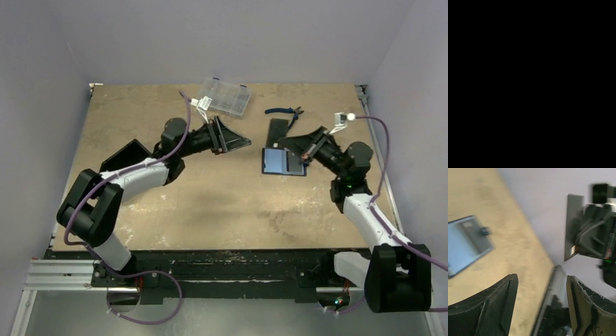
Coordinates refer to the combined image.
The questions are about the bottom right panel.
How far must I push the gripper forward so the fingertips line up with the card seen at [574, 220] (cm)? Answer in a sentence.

The approach depth from the fingertips to the card seen at [574, 220] is about 7.4 cm.

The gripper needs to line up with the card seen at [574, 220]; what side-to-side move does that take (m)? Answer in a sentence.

The left/right displacement of the card seen at [574, 220] relative to the tool tip is 0.039 m right.

